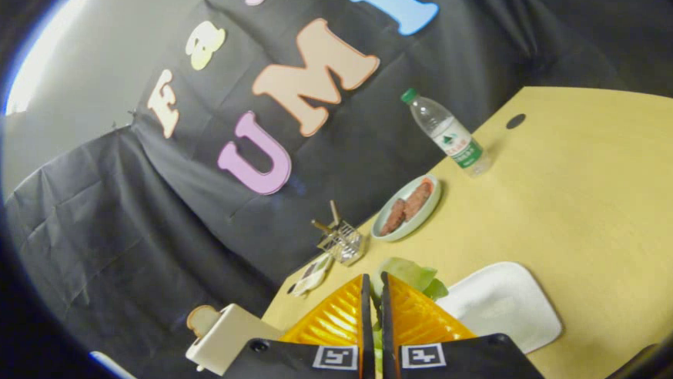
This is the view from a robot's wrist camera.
The white rectangular tray — depth (millimeters)? 184 millimeters.
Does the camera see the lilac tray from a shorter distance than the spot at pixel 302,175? I can't answer that: there isn't a lilac tray in the photo.
Is the spot at pixel 564,55 more than 200 millimeters from where the picture was taken? Yes.
